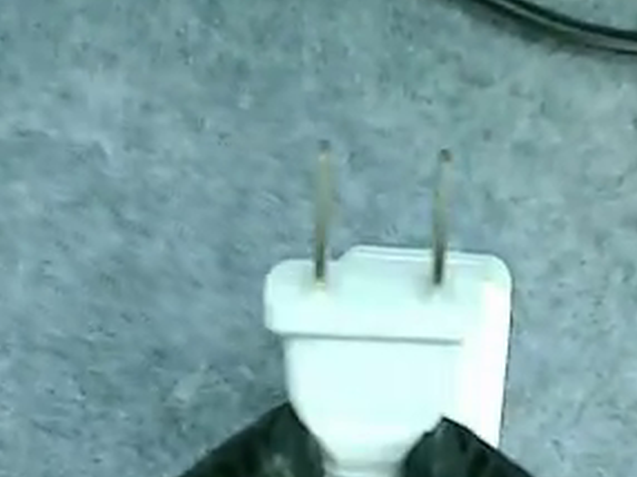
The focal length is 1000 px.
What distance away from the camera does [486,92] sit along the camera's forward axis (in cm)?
16.7

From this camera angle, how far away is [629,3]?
16.1cm

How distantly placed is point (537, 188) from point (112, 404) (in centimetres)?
8.6

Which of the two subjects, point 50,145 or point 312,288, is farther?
point 50,145

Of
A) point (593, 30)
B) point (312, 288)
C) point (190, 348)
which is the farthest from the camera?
point (190, 348)

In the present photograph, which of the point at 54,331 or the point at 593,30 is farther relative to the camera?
the point at 54,331

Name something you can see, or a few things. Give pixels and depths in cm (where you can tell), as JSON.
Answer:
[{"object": "black cable", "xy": [582, 30]}, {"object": "two-prong plug", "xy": [388, 326], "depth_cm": 12.3}]

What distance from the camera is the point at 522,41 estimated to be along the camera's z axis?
0.165 meters

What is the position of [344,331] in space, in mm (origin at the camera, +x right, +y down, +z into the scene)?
(3, 11, 124)

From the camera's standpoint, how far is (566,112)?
0.167 metres

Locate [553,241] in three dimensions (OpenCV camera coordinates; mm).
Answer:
(41, 1, 172)

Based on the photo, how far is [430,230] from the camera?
17.4cm

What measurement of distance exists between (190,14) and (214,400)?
6.8 cm

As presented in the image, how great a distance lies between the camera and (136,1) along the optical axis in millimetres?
170

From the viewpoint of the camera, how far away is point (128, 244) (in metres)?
0.180

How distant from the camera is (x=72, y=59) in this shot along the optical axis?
0.174 metres

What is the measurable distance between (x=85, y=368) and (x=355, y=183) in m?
0.060
